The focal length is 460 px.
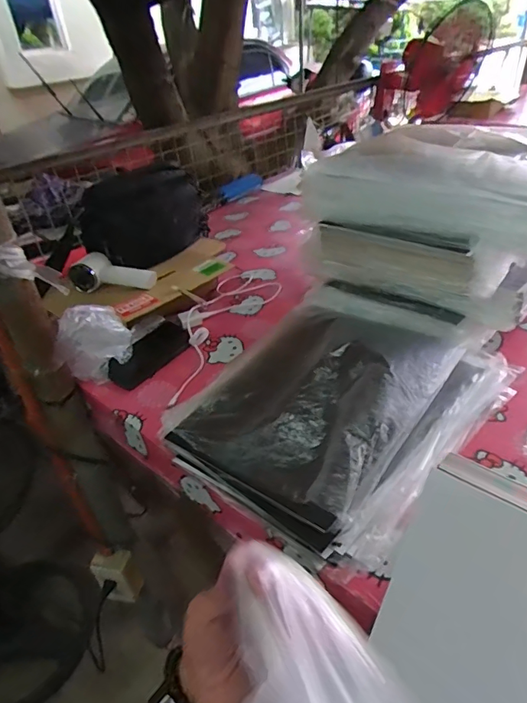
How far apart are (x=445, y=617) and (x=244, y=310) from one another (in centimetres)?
65.9

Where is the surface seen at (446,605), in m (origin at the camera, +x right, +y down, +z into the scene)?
(0.146, 0.204, 0.372)

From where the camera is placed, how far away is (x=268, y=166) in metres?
1.826

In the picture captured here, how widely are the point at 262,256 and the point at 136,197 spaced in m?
0.368

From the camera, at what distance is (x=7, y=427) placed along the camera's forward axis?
3.834ft

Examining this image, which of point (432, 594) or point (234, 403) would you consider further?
point (234, 403)

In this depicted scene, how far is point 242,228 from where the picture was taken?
53.64 inches

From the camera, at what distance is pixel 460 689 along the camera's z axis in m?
0.354

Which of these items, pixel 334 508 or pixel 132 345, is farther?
pixel 132 345

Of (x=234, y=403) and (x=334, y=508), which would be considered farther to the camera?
(x=234, y=403)

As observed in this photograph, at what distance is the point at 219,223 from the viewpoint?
52.87 inches

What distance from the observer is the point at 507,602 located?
362 mm

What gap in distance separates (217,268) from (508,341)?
1.810 feet

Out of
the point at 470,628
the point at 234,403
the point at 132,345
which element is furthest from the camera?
the point at 132,345

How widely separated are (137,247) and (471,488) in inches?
30.56

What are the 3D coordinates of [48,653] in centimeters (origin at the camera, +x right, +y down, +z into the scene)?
(-58.1, 81.8, 125.7)

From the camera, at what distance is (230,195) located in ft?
4.734

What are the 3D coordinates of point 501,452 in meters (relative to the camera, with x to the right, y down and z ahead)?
(0.296, 0.125, 0.578)

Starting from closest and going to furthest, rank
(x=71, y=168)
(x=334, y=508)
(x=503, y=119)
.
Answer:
(x=334, y=508)
(x=71, y=168)
(x=503, y=119)

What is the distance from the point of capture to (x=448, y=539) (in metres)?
0.381

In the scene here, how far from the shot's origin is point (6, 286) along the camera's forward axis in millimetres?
659

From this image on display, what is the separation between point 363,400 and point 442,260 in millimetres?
250

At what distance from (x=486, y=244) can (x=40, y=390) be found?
71.6 centimetres
